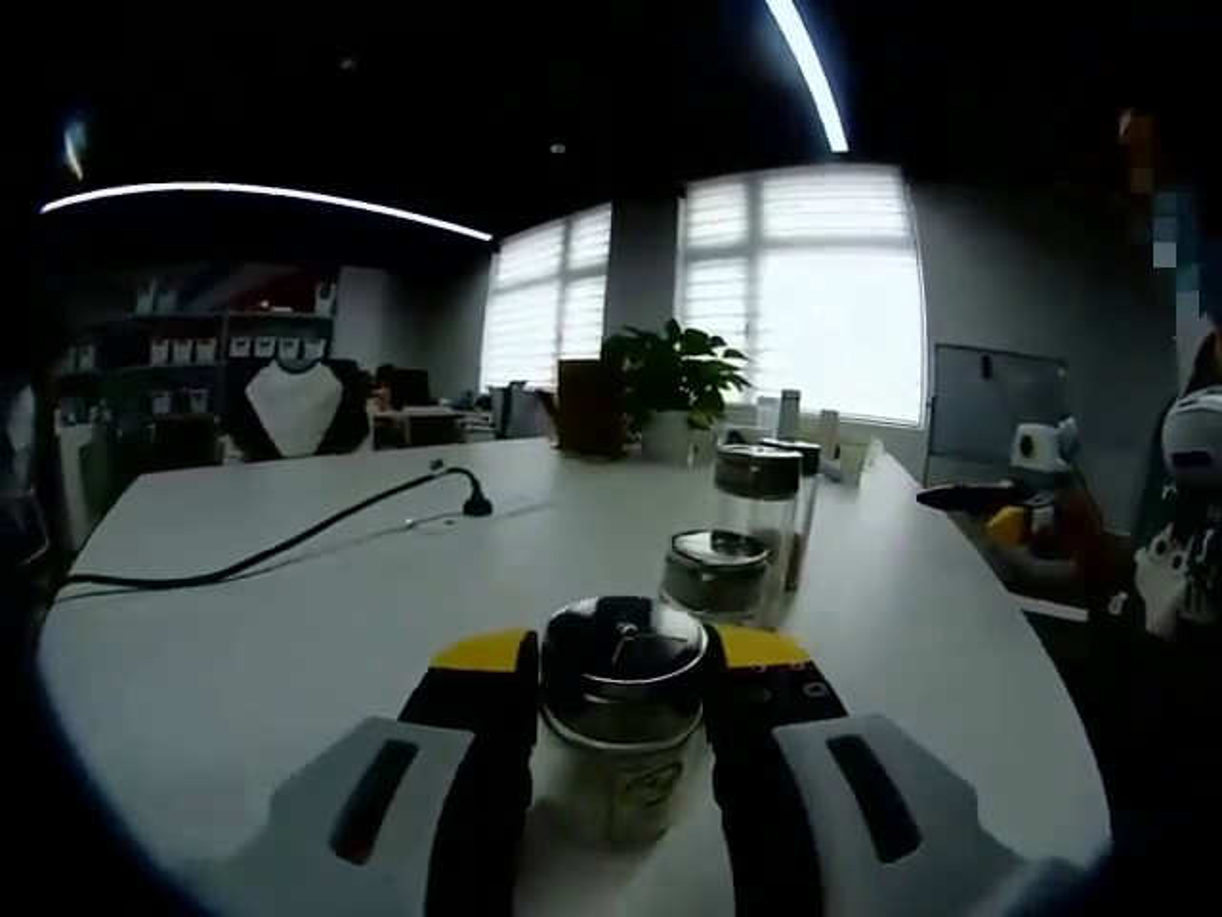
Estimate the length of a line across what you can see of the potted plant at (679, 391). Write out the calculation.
Real size ≈ 34.0 cm
Edge pixels: (614, 336), (715, 421)
Apparent size = √((715 - 614)² + (421 - 336)²) = 132 px
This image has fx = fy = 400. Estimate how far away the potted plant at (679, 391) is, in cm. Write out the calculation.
Distance from the camera = focal length × real size / apparent size = 400 × 34.0 / 132 = 103.0 cm
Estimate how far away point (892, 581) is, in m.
0.310
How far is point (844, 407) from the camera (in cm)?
211.5
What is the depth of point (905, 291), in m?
1.801
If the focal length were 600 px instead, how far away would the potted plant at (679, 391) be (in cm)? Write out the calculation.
Distance from the camera = focal length × real size / apparent size = 600 × 34.0 / 132 = 154.5 cm
